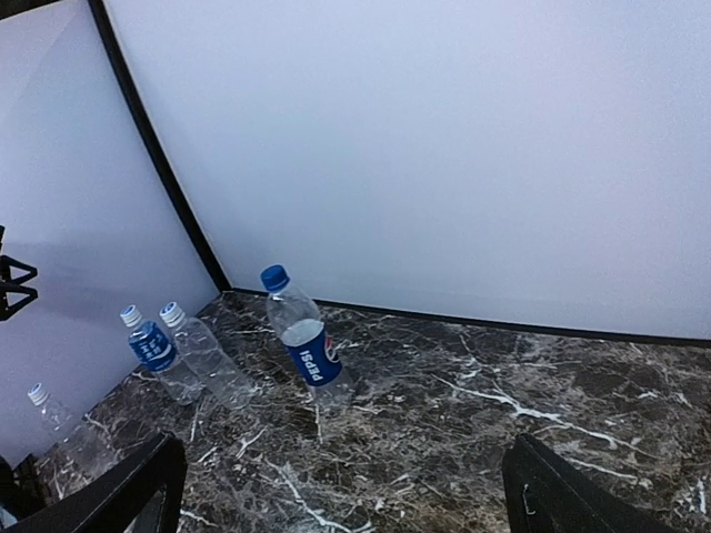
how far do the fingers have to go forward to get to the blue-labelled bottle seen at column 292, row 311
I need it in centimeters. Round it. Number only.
32
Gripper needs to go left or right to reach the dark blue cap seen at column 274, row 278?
left
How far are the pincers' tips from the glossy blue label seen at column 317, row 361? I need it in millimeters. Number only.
394
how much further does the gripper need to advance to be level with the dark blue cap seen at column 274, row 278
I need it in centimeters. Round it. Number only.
33
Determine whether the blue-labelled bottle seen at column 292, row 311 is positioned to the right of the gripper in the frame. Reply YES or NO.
NO
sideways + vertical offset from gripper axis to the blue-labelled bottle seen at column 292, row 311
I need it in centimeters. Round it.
left by 6, down by 15
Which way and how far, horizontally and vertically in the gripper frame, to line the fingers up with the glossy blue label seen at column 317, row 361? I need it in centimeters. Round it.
left by 4, down by 23
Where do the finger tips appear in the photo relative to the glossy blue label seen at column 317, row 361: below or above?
below
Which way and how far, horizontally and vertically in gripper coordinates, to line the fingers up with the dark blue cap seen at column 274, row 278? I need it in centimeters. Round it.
left by 8, down by 11
